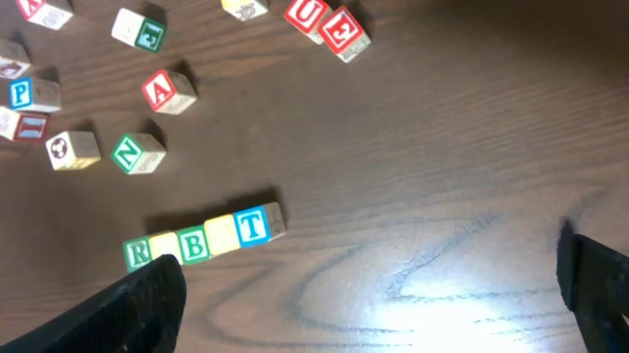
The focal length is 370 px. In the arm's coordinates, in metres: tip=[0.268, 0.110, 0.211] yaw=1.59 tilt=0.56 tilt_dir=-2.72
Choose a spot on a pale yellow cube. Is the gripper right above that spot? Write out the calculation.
Pale yellow cube: at (222, 238)
Spot straight below the gripper: (428, 209)
Error right in the image ≈ -0.171 m
Error up in the image ≈ -0.027 m
Image right, in the arm's axes = (cos(yaw), sin(yaw)) = (cos(1.59), sin(1.59)) = (-0.019, 1.000)
Image up, in the arm's axes = (-sin(yaw), cos(yaw)) = (-1.000, -0.019)
Move = error right × image right + error up × image up = -0.171 × (-0.019, 1.000) + (-0.027) × (-1.000, -0.019) = (0.030, -0.170) m
Target = tip + move = (0.268, 0.110) + (0.030, -0.170) = (0.298, -0.060) m
Length of the move = √(0.030² + (-0.170)²) = 0.173 m
Lined up (within 0.02 m)? 0.173 ≥ 0.02, so no
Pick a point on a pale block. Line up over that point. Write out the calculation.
Pale block: at (72, 148)
Spot straight below the gripper: (428, 209)
Error right in the image ≈ -0.341 m
Error up in the image ≈ 0.052 m
Image right, in the arm's axes = (cos(yaw), sin(yaw)) = (cos(1.59), sin(1.59)) = (-0.019, 1.000)
Image up, in the arm's axes = (-sin(yaw), cos(yaw)) = (-1.000, -0.019)
Move = error right × image right + error up × image up = -0.341 × (-0.019, 1.000) + 0.052 × (-1.000, -0.019) = (-0.046, -0.342) m
Target = tip + move = (0.268, 0.110) + (-0.046, -0.342) = (0.222, -0.232) m
Length of the move = √((-0.046)² + (-0.342)²) = 0.345 m
Lined up before moving (within 0.02 m)? 0.345 ≥ 0.02, so no
